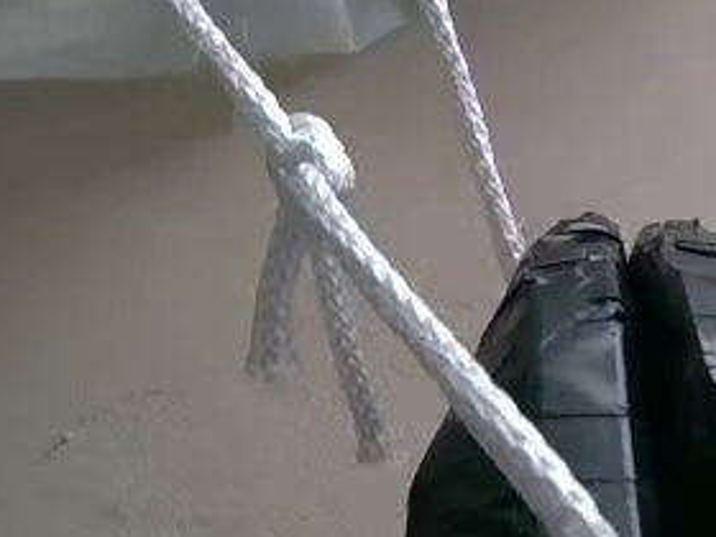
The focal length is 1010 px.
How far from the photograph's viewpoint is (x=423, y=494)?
0.205 ft

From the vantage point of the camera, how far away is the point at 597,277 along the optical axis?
3.05 inches

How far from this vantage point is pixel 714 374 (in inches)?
2.43

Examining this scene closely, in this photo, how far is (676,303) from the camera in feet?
0.233
